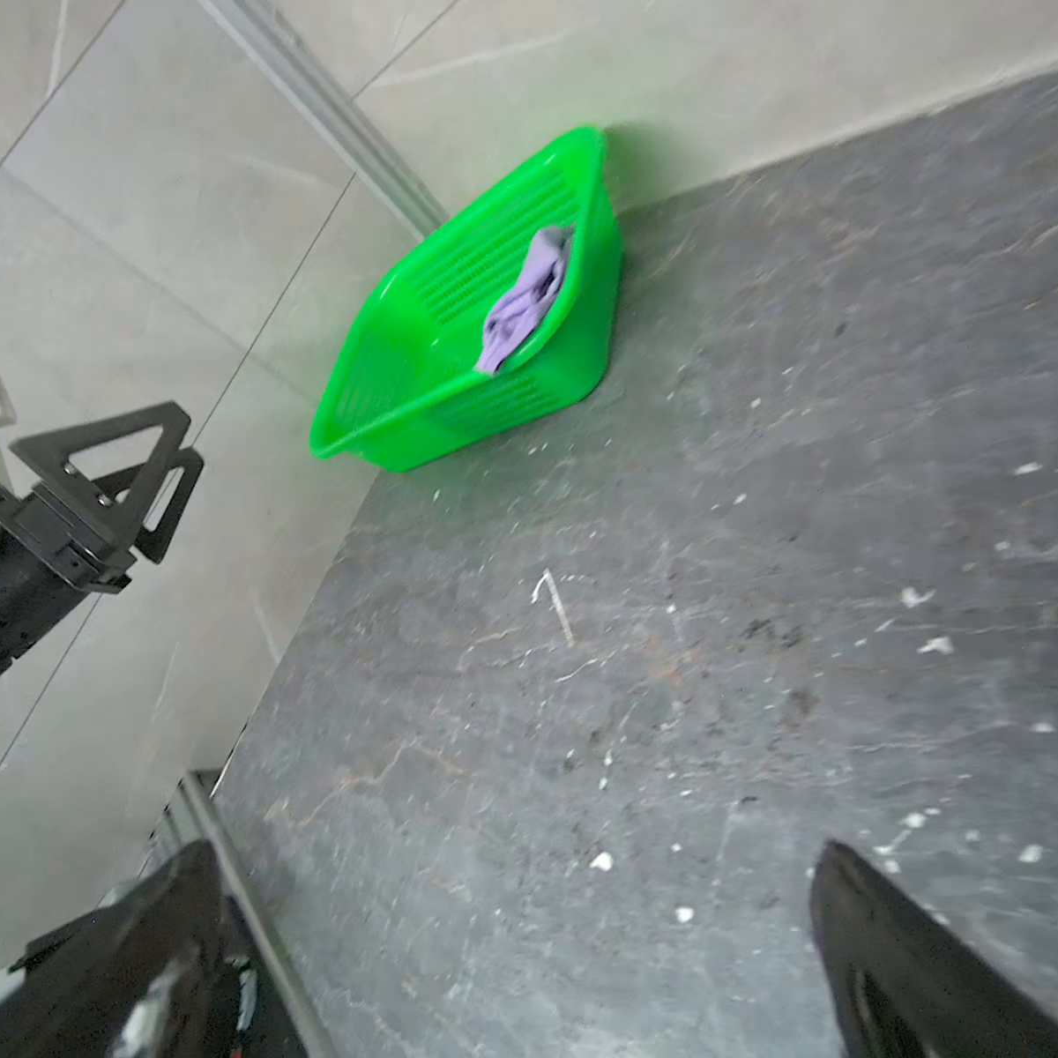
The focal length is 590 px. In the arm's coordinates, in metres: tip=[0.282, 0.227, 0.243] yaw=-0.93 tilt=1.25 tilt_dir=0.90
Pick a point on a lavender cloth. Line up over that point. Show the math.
Lavender cloth: at (517, 314)
Going straight down, the gripper lands at: (875, 975)
Gap right in the picture ≈ -0.090 m
Gap up in the picture ≈ 0.398 m
Picture right, in the arm's axes = (cos(yaw), sin(yaw)) = (cos(-0.93), sin(-0.93)) = (0.598, -0.802)
Picture up, in the arm's axes = (-sin(yaw), cos(yaw)) = (0.802, 0.598)
Move = gap right × picture right + gap up × picture up = -0.090 × (0.598, -0.802) + 0.398 × (0.802, 0.598) = (0.265, 0.310) m
New position = tip + move = (0.282, 0.227) + (0.265, 0.310) = (0.547, 0.537) m
Length of the move = √(0.265² + 0.310²) = 0.408 m
Lined up before moving (within 0.02 m)? 0.408 ≥ 0.02, so no
